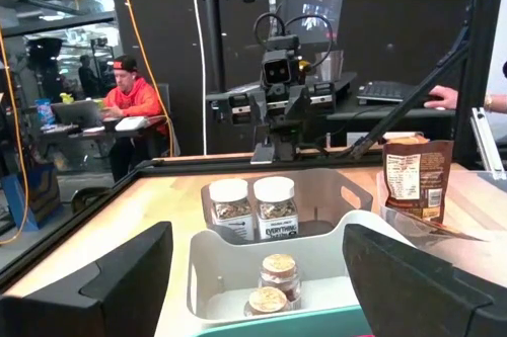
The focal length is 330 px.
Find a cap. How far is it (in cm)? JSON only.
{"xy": [272, 187], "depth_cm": 36.2}
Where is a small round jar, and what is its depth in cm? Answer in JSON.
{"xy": [279, 272], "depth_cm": 30.0}
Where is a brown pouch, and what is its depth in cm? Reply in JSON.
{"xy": [416, 162], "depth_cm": 41.3}
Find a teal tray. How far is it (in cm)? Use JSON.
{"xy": [294, 335], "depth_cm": 21.9}
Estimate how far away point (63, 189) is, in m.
3.484
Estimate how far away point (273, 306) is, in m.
0.255
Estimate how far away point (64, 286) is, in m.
0.063
